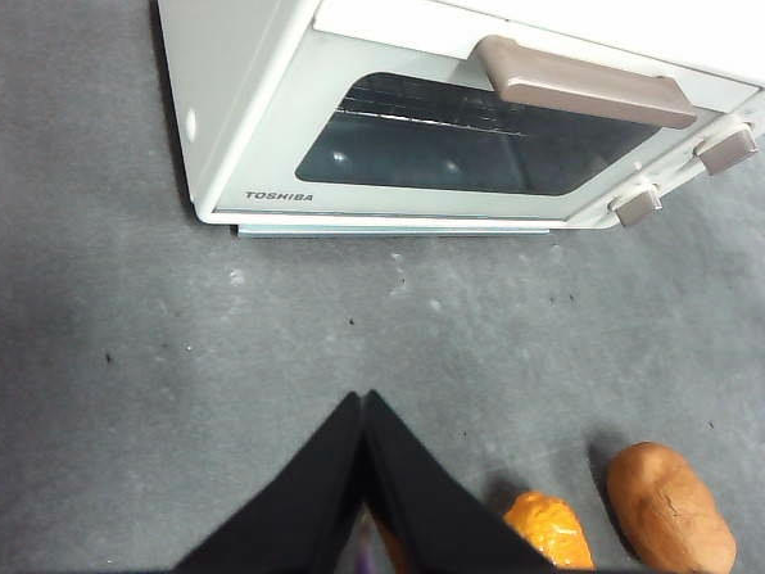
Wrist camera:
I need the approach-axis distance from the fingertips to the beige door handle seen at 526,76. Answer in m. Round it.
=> approx. 0.15 m
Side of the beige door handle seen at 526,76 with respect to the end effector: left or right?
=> right
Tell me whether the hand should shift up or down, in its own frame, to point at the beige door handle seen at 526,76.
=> up
